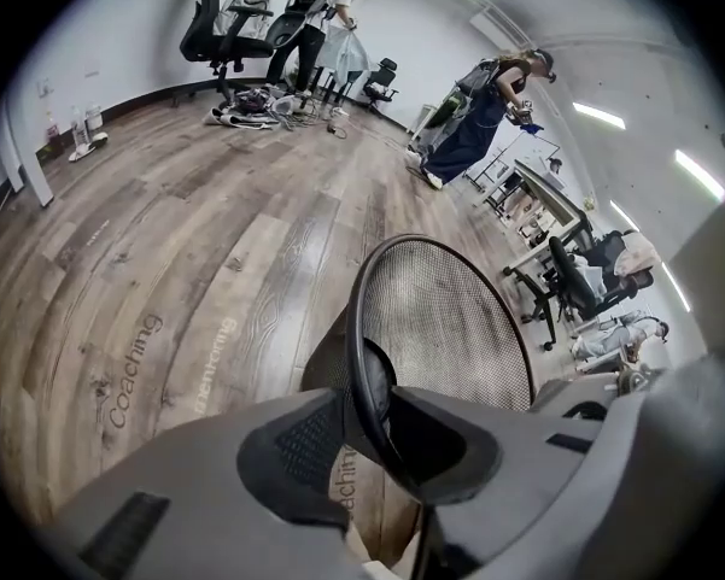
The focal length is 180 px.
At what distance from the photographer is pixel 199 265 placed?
1.003 ft

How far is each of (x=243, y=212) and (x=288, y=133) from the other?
77.5cm

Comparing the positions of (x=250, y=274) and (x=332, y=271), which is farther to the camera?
(x=332, y=271)

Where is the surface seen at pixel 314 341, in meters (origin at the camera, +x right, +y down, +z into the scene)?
(-0.095, 0.102, 0.344)

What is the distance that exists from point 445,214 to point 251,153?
3.891ft

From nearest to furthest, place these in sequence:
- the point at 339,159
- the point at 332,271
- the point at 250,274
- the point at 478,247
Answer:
the point at 250,274, the point at 332,271, the point at 339,159, the point at 478,247

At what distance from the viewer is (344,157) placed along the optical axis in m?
0.89

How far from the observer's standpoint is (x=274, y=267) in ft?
1.27

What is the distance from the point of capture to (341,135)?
1.12 m

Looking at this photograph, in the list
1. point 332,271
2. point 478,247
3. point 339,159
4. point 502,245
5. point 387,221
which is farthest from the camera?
point 502,245

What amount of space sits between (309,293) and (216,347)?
0.21 m

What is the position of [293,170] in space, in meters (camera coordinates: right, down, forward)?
(-0.267, -0.464, 0.613)

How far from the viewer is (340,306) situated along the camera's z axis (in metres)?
0.41

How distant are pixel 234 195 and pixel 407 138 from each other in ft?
11.99

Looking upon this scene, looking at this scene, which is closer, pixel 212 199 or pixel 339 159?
pixel 212 199

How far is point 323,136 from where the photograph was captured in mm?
956

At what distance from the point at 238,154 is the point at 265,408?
852mm

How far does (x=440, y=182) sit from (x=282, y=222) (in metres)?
1.56

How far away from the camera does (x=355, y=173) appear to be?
0.83 meters

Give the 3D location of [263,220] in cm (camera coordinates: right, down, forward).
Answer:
(-26.4, -18.7, 43.7)

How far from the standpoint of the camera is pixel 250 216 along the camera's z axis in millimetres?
422

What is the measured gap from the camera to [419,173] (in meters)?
1.46

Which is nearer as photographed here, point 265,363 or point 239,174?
point 265,363
